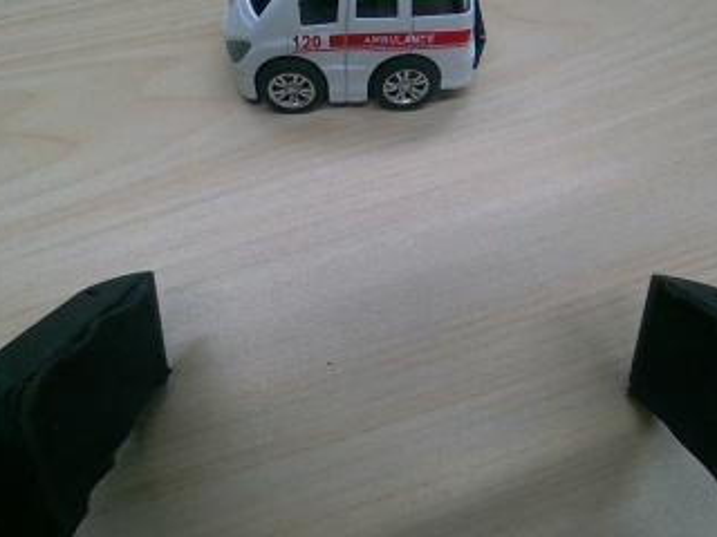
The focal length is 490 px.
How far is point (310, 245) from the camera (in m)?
0.11
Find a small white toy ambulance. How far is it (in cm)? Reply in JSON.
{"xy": [339, 50], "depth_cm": 11.1}
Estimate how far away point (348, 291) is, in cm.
10.4
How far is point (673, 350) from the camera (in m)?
0.07
